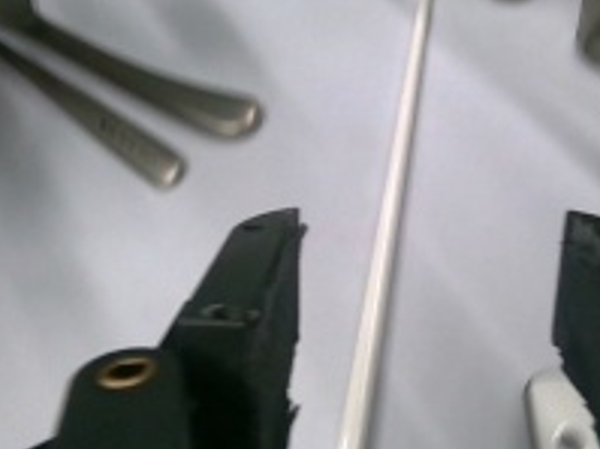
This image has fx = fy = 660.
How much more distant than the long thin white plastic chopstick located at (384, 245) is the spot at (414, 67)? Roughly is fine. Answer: 35 mm
